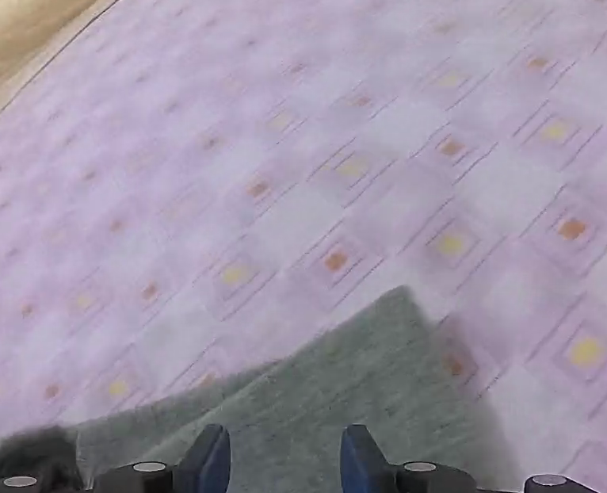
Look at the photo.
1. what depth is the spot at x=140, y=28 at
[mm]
605 millimetres
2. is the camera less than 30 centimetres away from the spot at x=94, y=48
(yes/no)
no
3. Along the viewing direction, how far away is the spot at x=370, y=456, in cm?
10.9 centimetres
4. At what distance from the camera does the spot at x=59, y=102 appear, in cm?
57.5 centimetres
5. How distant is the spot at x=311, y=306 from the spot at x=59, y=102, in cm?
44.0 centimetres
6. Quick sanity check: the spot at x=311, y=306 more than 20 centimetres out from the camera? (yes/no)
yes
